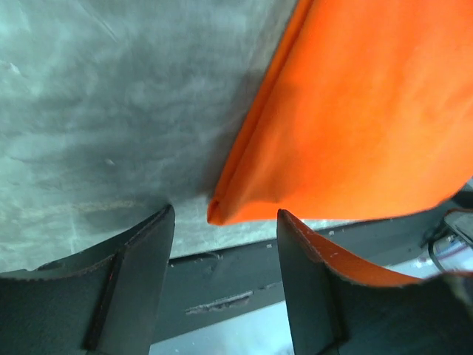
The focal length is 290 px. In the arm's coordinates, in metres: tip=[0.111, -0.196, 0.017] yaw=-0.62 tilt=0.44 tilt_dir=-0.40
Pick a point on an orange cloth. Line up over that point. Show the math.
Orange cloth: at (357, 131)
Spot straight below the gripper: (222, 211)
Error right in the picture: about 0.072 m
Error up in the picture: about 0.034 m
Picture right, in the arm's axes = (cos(yaw), sin(yaw)) = (cos(-0.62), sin(-0.62)) = (0.814, -0.581)
Picture up, in the arm's axes = (-sin(yaw), cos(yaw)) = (0.581, 0.814)
Move = error right * picture right + error up * picture up = 0.072 * (0.814, -0.581) + 0.034 * (0.581, 0.814) = (0.078, -0.014) m
Target = tip + move = (0.111, -0.196) + (0.078, -0.014) = (0.189, -0.210) m
Length of the move = sqrt(0.078^2 + (-0.014)^2) = 0.079 m
Lined up to begin with (within 0.02 m)? 0.079 >= 0.02, so no
